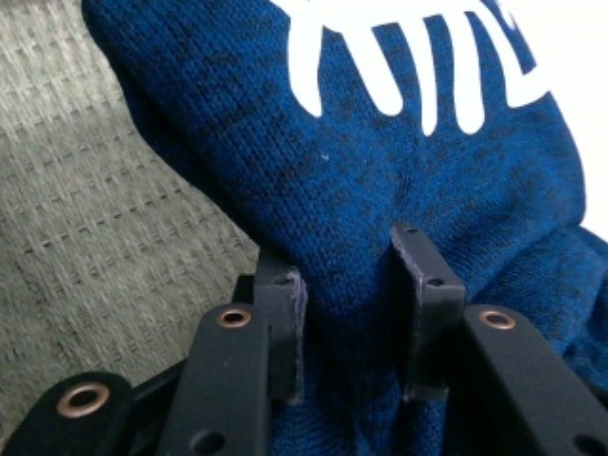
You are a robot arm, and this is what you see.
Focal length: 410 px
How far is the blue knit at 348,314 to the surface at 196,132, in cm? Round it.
~5 cm
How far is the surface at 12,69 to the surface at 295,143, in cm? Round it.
~27 cm
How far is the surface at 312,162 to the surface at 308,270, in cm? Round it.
~2 cm
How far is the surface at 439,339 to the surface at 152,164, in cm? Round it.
~24 cm
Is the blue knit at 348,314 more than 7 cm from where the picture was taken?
yes
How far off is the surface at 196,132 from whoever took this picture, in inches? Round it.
~3 in
